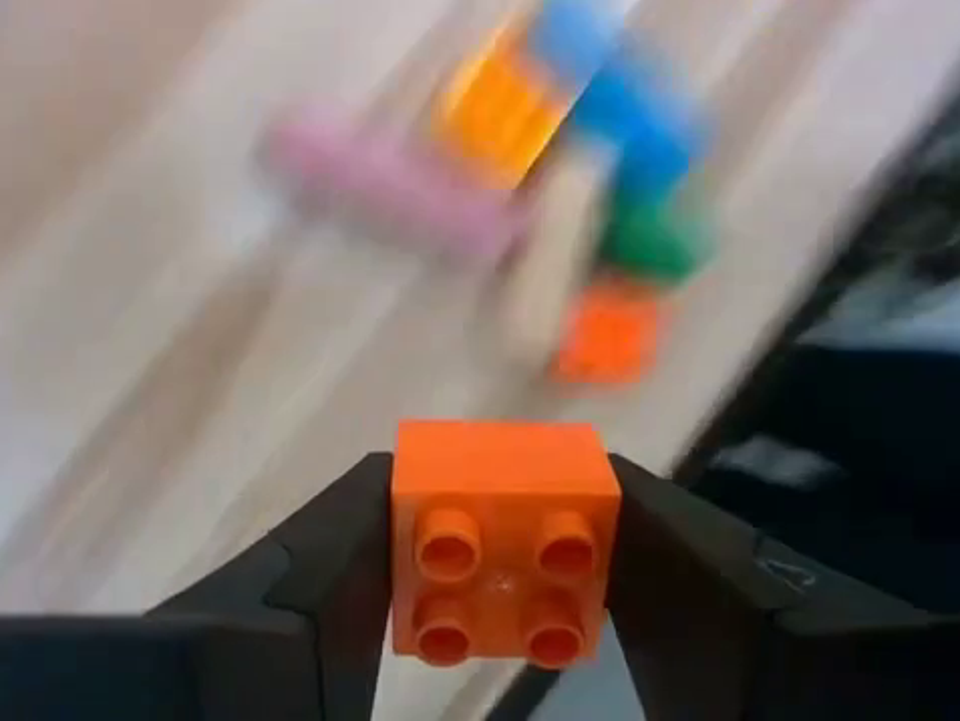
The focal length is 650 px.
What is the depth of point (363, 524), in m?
0.078
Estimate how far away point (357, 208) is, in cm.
20.5
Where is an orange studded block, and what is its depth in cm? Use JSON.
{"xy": [504, 488], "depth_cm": 8.6}
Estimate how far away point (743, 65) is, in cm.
24.8
